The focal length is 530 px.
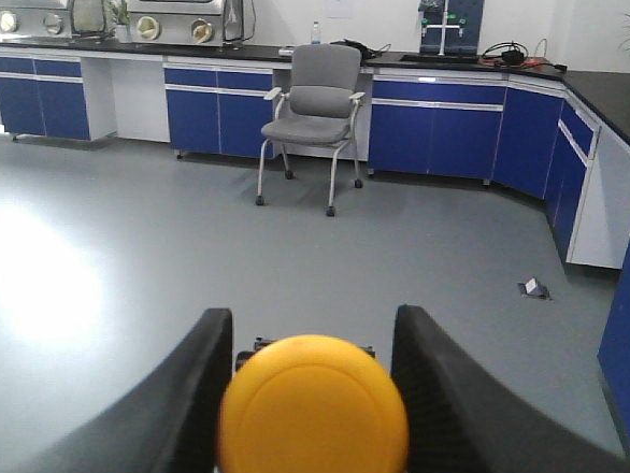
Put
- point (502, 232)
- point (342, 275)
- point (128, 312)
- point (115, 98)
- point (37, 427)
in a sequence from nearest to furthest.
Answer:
point (37, 427), point (128, 312), point (342, 275), point (502, 232), point (115, 98)

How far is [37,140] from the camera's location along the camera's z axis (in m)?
4.47

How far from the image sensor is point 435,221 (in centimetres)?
296.0

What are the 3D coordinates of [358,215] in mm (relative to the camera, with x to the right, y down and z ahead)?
(248, -120, 3024)

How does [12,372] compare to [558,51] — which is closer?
[12,372]

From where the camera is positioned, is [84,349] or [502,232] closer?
[84,349]

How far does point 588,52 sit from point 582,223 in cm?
123.6

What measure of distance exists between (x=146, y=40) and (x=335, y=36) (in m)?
1.39

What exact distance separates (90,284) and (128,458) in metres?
2.41

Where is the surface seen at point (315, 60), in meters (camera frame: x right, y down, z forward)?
(0.003, -1.087, 3.249)

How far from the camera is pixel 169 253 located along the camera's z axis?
8.429 feet

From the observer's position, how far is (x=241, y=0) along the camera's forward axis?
3.94 metres

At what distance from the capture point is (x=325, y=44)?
10.548 feet

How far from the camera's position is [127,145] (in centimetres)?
431.0

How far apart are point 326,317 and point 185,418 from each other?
6.615 feet

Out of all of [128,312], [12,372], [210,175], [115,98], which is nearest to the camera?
[12,372]

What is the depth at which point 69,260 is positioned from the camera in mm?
2492

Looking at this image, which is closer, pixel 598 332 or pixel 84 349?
pixel 84 349

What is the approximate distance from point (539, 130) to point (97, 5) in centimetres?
347.8

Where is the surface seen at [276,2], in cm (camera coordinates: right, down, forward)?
(-29.1, -179.1, 401.9)

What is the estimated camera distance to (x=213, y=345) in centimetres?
9.9

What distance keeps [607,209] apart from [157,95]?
3.22 m

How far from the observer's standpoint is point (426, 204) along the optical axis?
3.20 m
